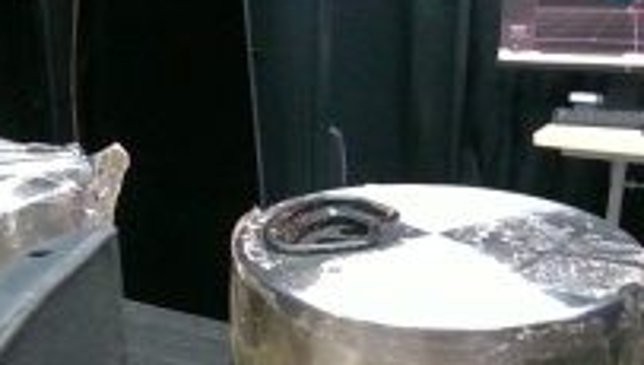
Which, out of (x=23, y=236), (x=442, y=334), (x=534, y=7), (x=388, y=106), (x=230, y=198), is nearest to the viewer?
(x=442, y=334)

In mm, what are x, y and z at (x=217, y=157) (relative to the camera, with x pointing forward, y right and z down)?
(1419, -211, -50)

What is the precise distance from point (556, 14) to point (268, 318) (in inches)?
66.32

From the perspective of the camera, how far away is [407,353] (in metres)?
0.067

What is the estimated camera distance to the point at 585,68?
1613mm

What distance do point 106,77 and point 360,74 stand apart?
58.3cm

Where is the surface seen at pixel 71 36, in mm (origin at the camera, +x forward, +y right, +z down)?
(1415, -499, -291)

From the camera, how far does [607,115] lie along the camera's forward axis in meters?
1.481

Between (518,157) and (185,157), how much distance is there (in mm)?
1002

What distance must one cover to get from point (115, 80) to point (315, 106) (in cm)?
41.8

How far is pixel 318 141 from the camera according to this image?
1526mm

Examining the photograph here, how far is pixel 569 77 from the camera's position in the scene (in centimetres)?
187.7

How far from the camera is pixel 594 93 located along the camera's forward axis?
1.727m

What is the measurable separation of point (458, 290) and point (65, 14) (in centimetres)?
146.0

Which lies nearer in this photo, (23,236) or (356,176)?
(23,236)

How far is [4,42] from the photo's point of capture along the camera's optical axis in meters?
1.360

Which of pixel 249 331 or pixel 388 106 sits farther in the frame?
pixel 388 106

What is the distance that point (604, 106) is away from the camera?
5.557 ft

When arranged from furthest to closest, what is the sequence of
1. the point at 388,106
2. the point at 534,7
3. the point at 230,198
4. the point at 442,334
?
1. the point at 388,106
2. the point at 534,7
3. the point at 230,198
4. the point at 442,334

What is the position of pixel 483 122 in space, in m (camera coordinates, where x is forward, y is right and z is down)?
(2.008, 0.475, -0.175)

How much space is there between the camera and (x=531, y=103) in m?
1.931

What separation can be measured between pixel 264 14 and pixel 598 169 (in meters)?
1.009

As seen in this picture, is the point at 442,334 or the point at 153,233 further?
the point at 153,233
